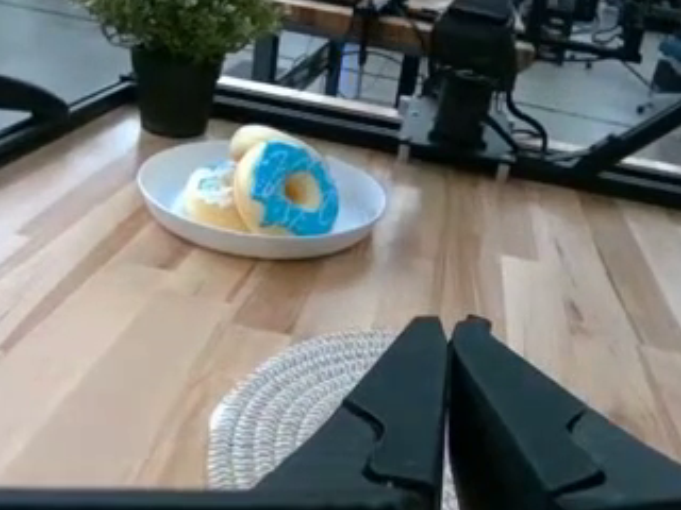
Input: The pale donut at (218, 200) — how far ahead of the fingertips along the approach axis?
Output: 36.4 cm.
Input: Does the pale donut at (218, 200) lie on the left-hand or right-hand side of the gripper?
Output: Left.
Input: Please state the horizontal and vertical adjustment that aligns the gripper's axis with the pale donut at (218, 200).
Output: 13.4 cm to the left, 8.5 cm down.
